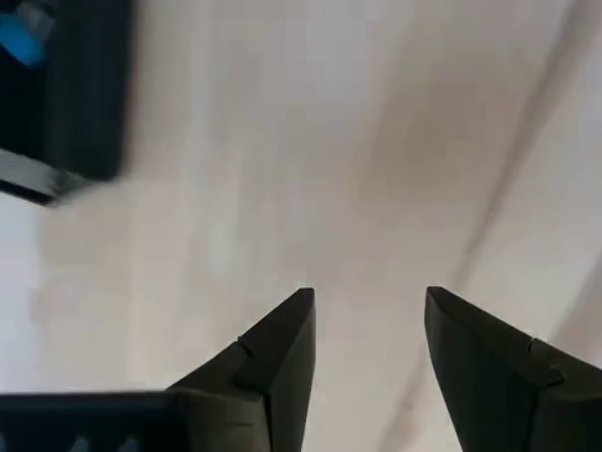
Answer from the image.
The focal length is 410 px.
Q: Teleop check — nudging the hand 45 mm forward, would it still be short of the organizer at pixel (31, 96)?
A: yes
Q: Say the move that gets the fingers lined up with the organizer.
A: Needs 130 mm to the left and 51 mm up to point at the organizer.
